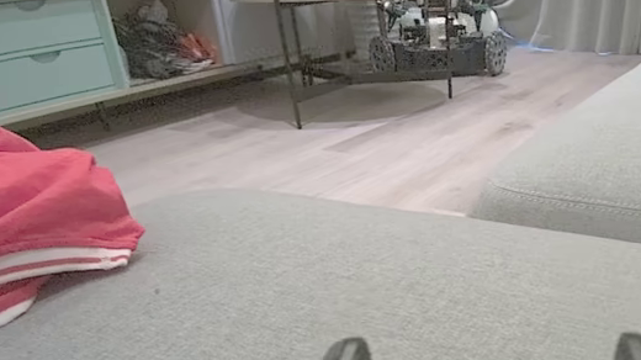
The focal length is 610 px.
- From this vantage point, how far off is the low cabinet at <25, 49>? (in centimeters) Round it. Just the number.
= 216
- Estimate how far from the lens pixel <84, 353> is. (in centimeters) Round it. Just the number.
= 34
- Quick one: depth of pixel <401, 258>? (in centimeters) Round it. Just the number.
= 38
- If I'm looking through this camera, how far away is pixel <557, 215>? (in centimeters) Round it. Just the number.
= 57
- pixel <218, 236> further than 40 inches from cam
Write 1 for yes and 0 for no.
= 0
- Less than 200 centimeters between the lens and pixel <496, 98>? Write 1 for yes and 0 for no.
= 0
